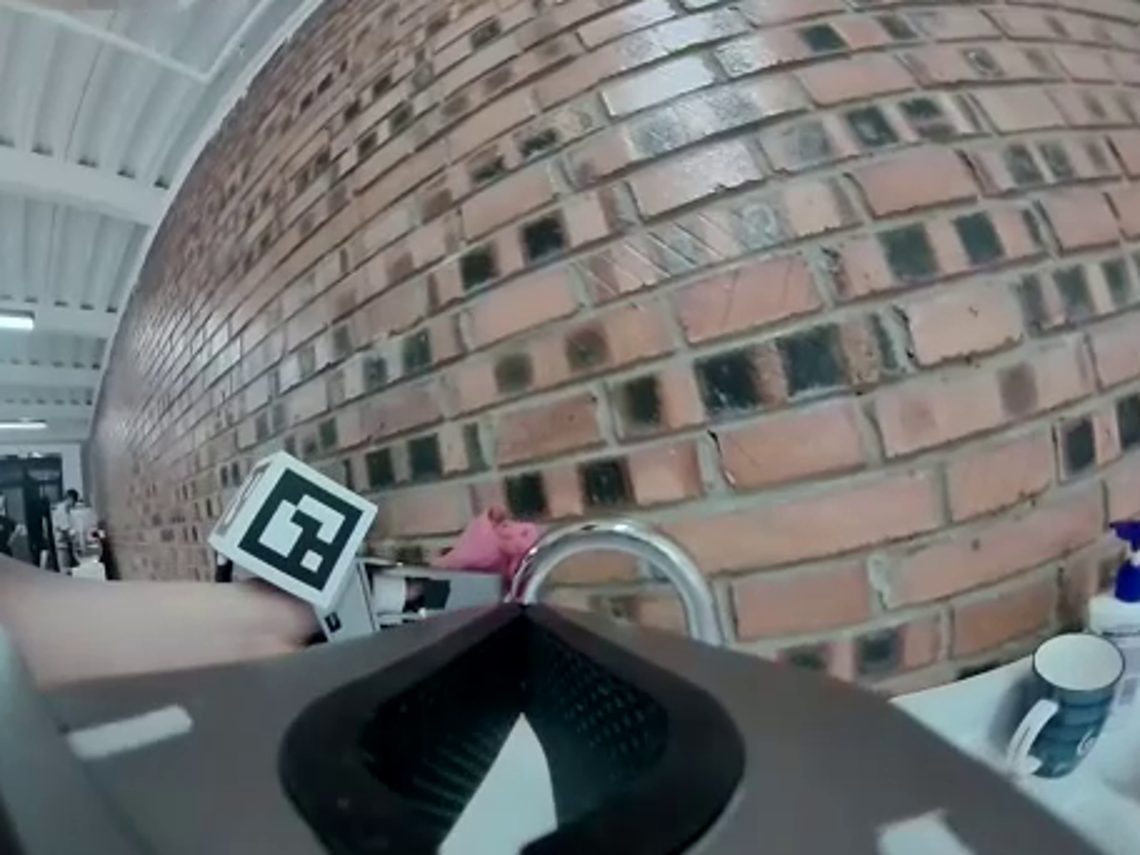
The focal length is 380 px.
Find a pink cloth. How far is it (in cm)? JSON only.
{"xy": [493, 546], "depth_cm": 26.4}
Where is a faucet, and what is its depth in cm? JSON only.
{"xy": [586, 536], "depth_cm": 23.8}
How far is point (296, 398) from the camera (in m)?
0.543
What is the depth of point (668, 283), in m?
0.293
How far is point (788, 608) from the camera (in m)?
0.247
